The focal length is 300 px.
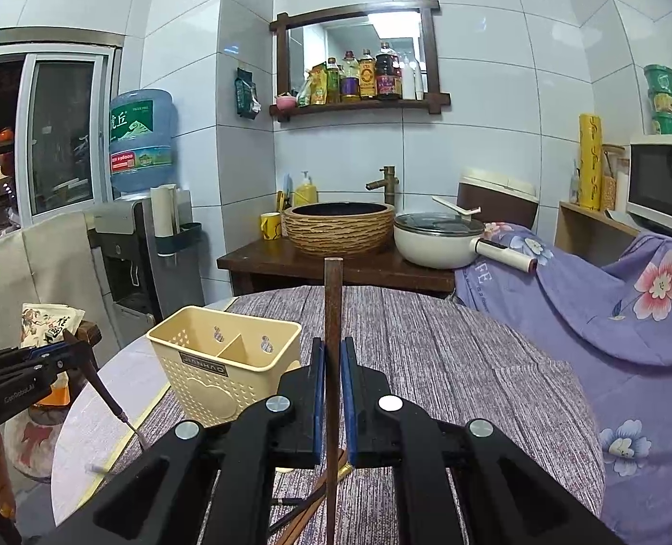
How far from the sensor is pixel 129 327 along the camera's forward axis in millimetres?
1002

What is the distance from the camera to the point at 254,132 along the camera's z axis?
112.2cm

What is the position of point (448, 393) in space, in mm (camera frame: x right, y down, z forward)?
(155, 165, 360)

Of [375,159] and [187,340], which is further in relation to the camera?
[375,159]

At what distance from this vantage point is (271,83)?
1.162m

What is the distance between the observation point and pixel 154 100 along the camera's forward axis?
77.5 centimetres

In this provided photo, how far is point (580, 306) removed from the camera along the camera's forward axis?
0.516m

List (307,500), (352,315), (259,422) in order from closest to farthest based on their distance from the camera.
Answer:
(259,422)
(307,500)
(352,315)

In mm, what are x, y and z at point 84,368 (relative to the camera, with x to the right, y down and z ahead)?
(-198, 77, 161)

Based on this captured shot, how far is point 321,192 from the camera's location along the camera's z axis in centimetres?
128.8

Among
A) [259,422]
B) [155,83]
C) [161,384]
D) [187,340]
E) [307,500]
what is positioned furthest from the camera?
[155,83]

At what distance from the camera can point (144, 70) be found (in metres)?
0.909

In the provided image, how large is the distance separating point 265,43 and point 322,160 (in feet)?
2.178

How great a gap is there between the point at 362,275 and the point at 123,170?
903mm

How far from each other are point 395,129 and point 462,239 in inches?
24.45

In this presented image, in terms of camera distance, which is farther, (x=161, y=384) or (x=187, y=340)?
(x=161, y=384)

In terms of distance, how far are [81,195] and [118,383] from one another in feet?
3.241

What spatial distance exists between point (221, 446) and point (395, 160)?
1224mm

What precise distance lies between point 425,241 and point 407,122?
606mm

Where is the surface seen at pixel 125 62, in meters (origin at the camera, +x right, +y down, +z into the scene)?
(-0.950, -0.956, 0.818)

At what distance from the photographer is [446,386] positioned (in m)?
0.370

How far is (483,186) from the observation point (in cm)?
85.1

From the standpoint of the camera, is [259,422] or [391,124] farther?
[391,124]
